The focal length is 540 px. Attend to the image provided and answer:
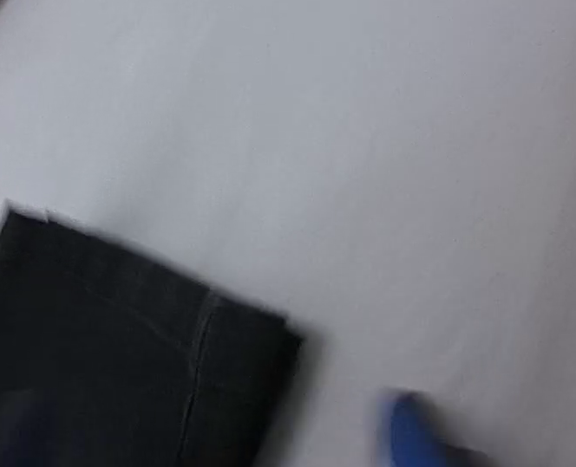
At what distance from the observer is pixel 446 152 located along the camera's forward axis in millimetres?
175

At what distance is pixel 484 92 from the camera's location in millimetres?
176

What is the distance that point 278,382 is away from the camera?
16.2cm

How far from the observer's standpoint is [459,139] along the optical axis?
0.571 ft

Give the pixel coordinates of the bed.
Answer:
[383,42]

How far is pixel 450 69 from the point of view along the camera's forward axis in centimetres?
18.8

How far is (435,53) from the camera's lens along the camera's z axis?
0.20 metres
